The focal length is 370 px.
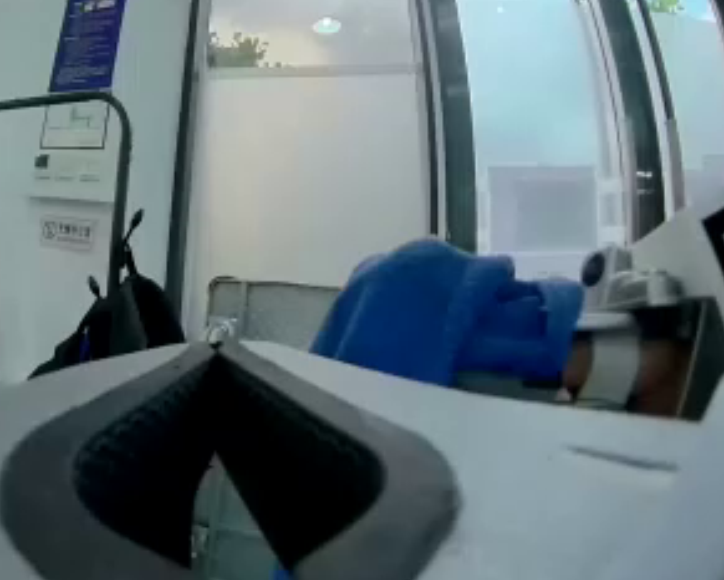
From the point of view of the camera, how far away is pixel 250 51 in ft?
3.965

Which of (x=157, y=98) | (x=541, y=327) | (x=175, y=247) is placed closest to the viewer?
(x=541, y=327)

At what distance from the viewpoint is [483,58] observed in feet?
4.102

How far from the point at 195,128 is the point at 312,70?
19.59 inches

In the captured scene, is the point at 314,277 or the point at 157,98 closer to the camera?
the point at 157,98

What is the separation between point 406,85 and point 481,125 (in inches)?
11.64

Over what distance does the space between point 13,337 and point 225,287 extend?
0.825m

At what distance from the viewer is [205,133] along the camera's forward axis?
1218mm

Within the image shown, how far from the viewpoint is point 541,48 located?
49.88 inches

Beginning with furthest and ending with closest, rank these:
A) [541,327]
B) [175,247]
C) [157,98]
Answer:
[175,247], [157,98], [541,327]

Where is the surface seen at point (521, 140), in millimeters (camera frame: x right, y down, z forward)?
(584, -480, 1300)

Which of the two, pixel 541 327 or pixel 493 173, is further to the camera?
pixel 493 173

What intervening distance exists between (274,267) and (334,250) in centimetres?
21.3

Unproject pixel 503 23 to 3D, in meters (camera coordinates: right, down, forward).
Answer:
(0.613, -0.932, 1.242)

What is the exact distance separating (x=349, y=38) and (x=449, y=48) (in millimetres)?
372

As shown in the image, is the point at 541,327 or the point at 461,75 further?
the point at 461,75

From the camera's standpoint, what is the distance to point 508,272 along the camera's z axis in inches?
5.53

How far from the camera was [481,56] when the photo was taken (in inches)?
49.15

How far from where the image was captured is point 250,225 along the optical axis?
127.2 cm

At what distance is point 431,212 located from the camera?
125.7 cm

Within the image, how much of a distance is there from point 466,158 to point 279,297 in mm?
780

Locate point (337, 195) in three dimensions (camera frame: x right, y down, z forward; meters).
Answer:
(-0.075, -0.317, 1.281)

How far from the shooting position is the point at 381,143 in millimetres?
1274
